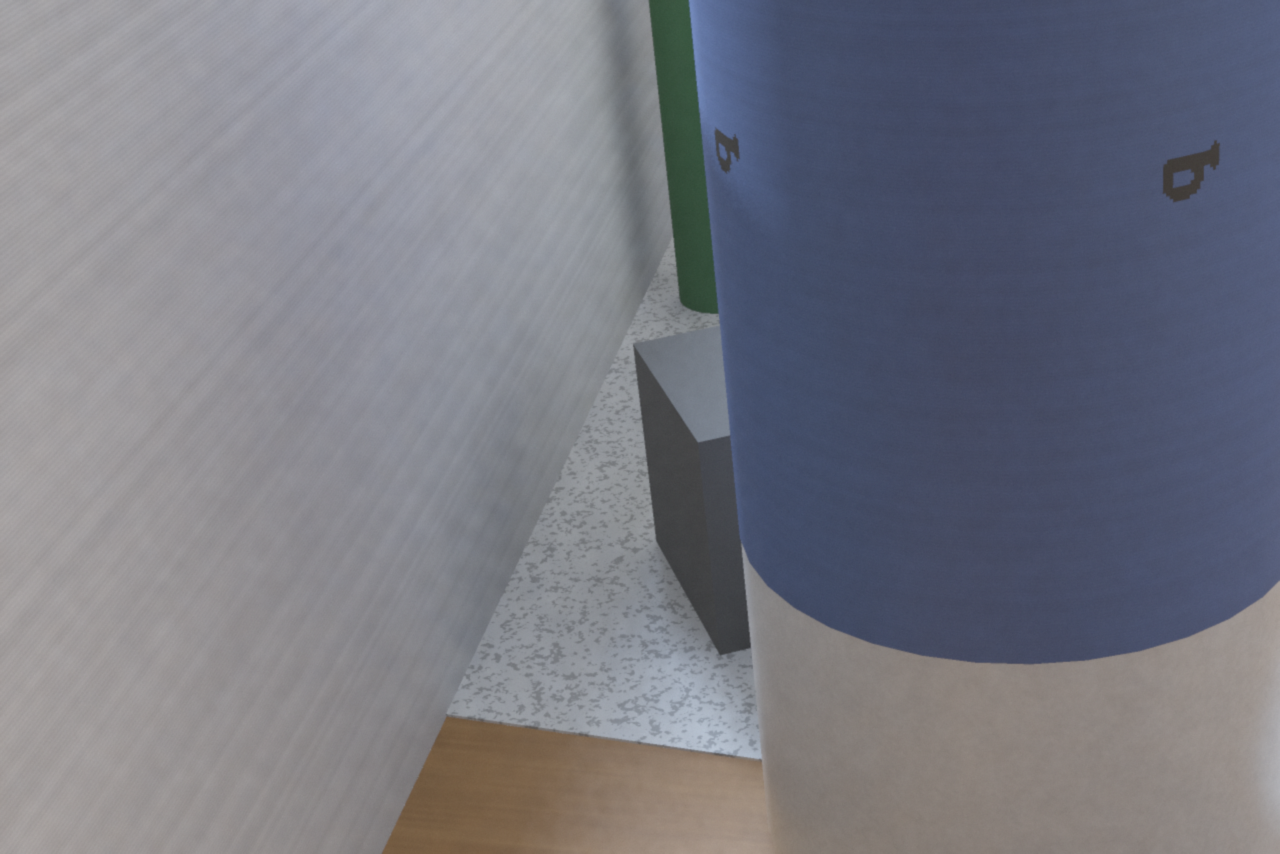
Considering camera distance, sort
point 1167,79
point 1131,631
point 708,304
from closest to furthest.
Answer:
1. point 1167,79
2. point 1131,631
3. point 708,304

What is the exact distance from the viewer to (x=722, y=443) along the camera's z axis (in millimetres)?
249

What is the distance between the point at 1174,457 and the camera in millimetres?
177

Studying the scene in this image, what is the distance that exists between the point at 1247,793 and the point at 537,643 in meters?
0.104

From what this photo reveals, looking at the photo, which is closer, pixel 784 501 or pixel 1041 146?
pixel 1041 146

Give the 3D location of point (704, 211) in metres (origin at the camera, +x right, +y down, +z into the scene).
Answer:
(0.012, -0.039, 0.353)

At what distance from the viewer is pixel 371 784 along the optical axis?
0.231 meters

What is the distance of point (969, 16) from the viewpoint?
0.158 metres

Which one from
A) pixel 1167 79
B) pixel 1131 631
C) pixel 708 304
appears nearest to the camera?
pixel 1167 79

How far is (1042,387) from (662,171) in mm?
224

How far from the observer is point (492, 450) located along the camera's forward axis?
278 mm

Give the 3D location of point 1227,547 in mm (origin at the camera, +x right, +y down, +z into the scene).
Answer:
(56, 11, 185)

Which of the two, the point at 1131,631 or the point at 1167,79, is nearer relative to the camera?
the point at 1167,79

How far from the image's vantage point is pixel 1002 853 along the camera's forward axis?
197mm

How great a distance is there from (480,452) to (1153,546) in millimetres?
116

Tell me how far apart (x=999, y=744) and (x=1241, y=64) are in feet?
0.227

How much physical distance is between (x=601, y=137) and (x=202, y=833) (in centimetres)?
18.1

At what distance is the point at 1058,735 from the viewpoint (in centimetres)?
19.0

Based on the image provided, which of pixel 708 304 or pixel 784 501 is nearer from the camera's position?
pixel 784 501

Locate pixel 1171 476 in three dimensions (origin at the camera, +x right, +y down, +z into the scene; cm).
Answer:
(4.9, 0.5, 17.8)

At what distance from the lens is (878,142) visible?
6.54 inches

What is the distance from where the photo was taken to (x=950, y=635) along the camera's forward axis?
0.187 m

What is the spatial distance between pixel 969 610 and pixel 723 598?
0.078 m
